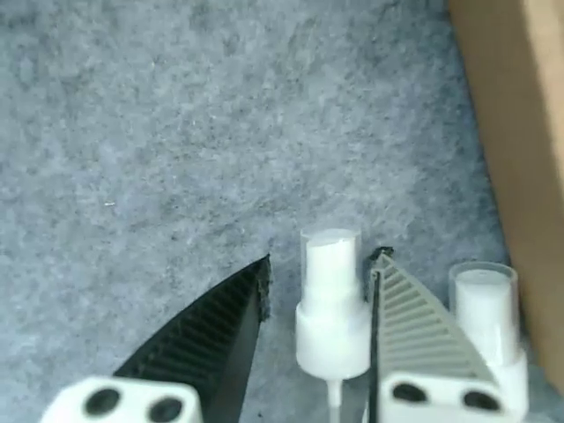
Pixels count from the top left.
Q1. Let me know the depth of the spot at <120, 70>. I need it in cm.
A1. Its depth is about 11.7 cm.

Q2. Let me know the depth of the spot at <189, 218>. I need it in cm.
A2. Close to 12.7 cm.

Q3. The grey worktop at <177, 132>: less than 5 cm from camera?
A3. no

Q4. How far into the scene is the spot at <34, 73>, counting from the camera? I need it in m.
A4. Looks like 0.119 m.

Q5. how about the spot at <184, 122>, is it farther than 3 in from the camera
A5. yes

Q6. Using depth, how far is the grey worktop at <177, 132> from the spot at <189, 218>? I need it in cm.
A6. That's roughly 2.7 cm.

